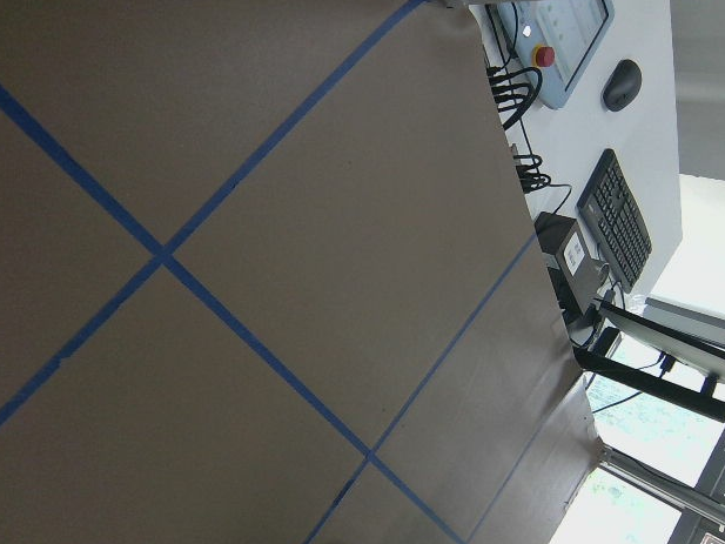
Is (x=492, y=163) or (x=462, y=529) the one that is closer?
(x=492, y=163)

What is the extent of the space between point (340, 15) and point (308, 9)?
0.034 meters

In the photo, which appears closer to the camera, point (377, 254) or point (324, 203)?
point (324, 203)

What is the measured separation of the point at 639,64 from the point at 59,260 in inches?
42.98

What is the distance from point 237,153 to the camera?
445 millimetres

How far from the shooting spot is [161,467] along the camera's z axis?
1.583ft

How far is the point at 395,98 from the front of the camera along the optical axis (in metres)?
0.543

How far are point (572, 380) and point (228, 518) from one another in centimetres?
74.5

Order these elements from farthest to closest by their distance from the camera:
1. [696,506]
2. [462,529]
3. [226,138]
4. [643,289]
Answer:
[643,289] > [696,506] > [462,529] > [226,138]

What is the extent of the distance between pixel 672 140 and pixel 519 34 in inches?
28.92

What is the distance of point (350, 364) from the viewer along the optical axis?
0.613 meters

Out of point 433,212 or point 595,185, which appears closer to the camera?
point 433,212

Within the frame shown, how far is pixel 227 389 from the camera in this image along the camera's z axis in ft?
1.665

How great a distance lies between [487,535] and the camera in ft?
3.267

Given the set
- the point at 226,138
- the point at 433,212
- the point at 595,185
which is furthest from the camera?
the point at 595,185

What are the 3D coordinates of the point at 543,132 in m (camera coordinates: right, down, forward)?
(0.299, -0.231, 0.903)

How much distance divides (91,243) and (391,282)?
1.068ft

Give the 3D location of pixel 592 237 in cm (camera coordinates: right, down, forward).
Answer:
(48.3, -7.1, 114.5)

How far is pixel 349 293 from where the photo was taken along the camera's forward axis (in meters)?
0.578

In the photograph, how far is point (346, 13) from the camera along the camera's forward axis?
47.7 centimetres

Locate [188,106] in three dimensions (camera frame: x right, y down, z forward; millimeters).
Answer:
(-130, -124, 408)

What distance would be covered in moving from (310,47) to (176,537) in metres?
0.465

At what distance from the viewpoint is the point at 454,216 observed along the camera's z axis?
662mm
